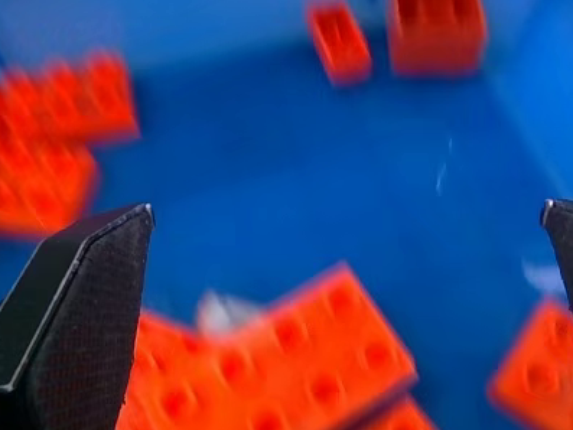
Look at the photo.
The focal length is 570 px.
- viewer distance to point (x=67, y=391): 64 millimetres
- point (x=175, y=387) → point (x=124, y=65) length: 122 millimetres
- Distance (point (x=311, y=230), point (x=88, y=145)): 84 millimetres
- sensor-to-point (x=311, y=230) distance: 179 millimetres
